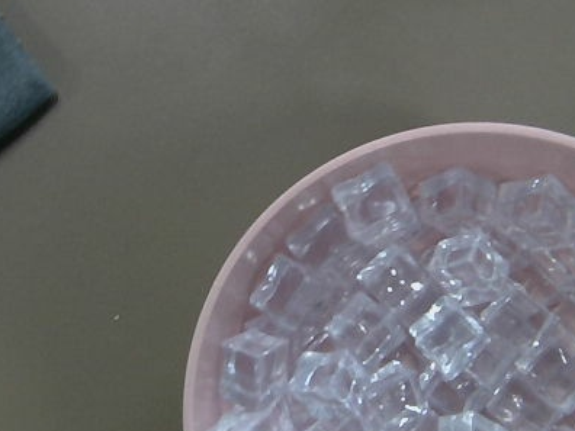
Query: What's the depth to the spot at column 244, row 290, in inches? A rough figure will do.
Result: 10 inches
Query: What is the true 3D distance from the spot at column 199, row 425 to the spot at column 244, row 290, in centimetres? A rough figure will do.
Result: 5 centimetres
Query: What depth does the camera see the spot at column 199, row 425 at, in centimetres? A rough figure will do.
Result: 24 centimetres
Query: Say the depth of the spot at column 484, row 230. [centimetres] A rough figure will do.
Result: 28 centimetres
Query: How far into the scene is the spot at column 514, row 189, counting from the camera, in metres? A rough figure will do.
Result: 0.27 metres
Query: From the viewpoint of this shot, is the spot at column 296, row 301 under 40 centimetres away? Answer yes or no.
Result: yes
